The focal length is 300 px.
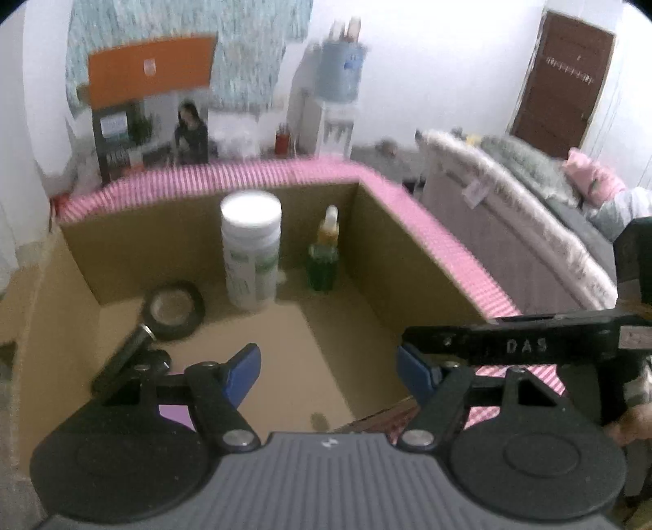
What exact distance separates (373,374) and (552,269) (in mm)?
490

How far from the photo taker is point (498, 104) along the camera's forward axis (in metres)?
2.055

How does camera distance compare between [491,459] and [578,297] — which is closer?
[491,459]

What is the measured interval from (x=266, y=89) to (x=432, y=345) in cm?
174.2

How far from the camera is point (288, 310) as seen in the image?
1.024 feet

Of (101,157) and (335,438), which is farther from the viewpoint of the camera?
(101,157)

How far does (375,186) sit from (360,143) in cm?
156.9

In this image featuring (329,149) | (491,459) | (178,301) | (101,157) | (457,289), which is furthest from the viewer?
(329,149)

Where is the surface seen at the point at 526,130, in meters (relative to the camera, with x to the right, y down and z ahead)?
(1.850, -1.371, 2.145)

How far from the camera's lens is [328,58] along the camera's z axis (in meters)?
1.323

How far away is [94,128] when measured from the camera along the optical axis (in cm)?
73.1

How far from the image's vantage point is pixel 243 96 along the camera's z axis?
4.718ft

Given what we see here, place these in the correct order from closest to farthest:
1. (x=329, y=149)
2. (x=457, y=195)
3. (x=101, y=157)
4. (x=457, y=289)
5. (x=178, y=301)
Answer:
(x=457, y=289), (x=178, y=301), (x=457, y=195), (x=101, y=157), (x=329, y=149)

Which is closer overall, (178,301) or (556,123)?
(178,301)

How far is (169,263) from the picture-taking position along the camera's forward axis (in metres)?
0.280

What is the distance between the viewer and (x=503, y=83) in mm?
1897

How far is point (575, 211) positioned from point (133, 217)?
105.4 cm

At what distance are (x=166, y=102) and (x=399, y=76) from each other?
4.884 ft

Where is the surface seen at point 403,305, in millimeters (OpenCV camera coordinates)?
(71, 26, 282)

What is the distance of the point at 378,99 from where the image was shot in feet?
5.647

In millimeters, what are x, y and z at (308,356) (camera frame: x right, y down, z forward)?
(-18, 73, 279)

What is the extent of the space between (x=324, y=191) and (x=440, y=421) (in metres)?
0.275

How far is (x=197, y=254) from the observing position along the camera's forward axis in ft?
0.950
